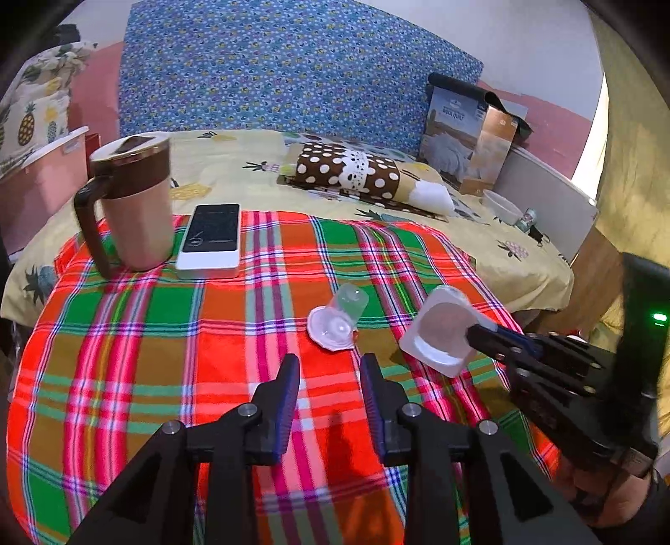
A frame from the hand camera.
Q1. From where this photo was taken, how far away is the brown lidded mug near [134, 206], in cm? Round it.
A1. 16 cm.

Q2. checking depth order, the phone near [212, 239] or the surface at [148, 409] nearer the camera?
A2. The surface at [148, 409] is the nearer one.

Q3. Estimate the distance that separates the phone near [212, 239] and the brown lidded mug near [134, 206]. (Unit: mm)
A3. Estimated: 98 mm.

